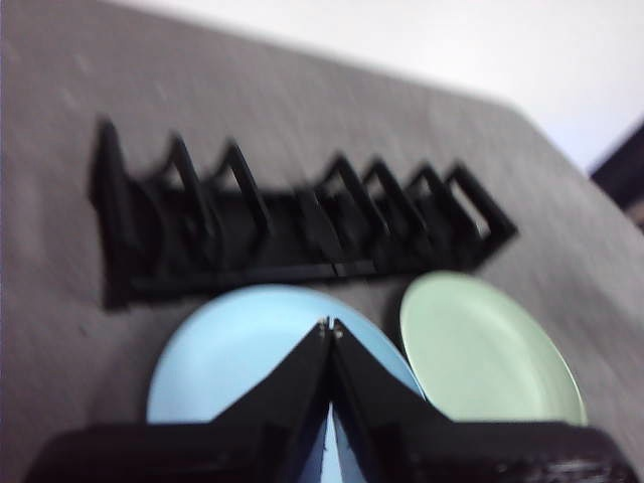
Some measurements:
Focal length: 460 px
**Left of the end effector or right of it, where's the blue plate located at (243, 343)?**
left

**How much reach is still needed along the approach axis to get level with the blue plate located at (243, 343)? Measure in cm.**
approximately 18.1 centimeters

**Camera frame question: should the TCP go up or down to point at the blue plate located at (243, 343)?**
down

